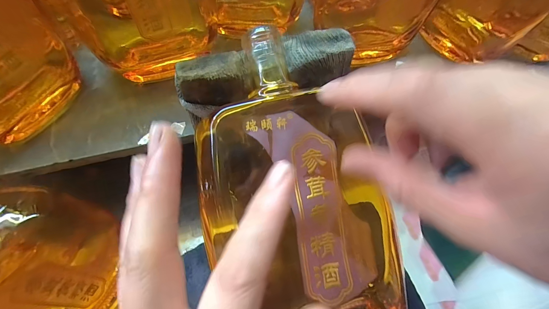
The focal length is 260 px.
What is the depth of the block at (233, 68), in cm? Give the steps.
Edge pixels: (177, 96), (352, 39)
Real size ≈ 12.3 cm
Size in the image = sqrt((352 - 177)^2 + (96 - 39)^2) = 184 px
Depth = focal length * real size / size in the image = 260 * 12.3 / 184 = 17.4 cm
